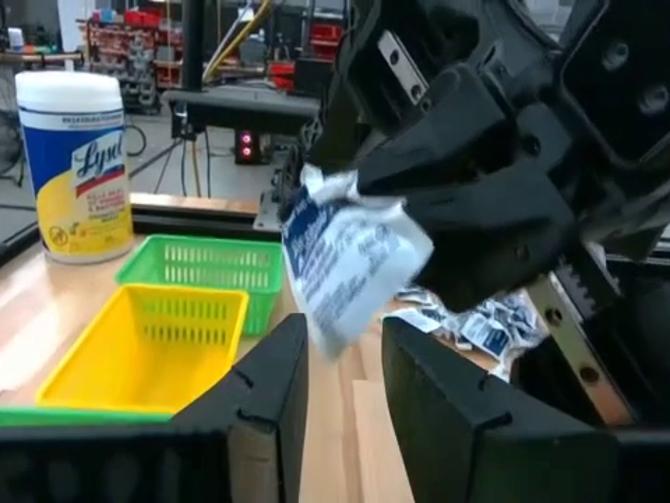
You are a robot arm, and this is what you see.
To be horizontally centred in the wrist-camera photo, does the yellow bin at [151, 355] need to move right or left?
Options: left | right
right
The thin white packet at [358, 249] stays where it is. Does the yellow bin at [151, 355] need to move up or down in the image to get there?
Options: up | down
up
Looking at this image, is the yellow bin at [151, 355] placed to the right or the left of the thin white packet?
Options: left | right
left
